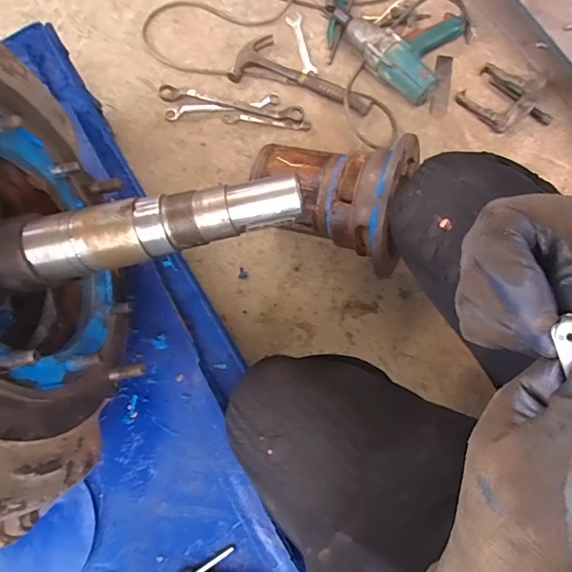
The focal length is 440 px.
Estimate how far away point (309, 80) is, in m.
0.94
